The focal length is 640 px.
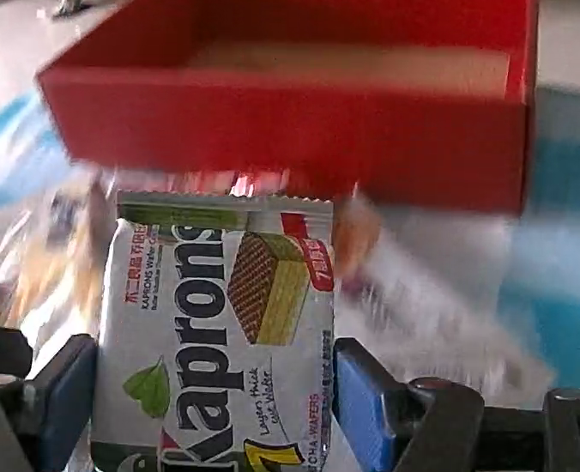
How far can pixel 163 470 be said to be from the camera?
0.12m

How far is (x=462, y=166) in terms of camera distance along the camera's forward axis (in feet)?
0.95

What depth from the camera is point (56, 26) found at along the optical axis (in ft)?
4.27

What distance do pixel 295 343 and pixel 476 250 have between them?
18.8 cm

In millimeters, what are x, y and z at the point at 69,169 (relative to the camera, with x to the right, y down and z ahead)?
(-146, -44, 407)

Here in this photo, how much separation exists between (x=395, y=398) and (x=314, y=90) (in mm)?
214

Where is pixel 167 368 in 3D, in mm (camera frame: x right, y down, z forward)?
(-26, 28, 133)

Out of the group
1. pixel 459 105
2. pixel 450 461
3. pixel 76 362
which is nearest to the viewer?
pixel 450 461

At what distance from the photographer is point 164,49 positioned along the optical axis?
471 mm

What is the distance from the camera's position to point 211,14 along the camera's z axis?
47.7 centimetres

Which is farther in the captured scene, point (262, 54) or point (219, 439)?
point (262, 54)

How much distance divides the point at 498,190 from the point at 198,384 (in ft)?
0.68

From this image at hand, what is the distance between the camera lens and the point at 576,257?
28.9 cm

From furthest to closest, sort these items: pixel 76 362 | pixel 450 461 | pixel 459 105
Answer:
pixel 459 105 → pixel 76 362 → pixel 450 461

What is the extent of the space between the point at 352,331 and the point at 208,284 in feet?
0.43

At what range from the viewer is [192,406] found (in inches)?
5.16

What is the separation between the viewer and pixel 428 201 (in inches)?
12.45

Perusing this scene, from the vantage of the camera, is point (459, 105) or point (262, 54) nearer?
point (459, 105)

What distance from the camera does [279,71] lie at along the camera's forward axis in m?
0.45

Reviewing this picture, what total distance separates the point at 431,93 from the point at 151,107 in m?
0.15

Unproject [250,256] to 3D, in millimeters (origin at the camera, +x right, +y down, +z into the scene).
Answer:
(-9, 5, 147)

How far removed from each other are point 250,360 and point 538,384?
0.15 metres

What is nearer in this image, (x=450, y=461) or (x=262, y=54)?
(x=450, y=461)
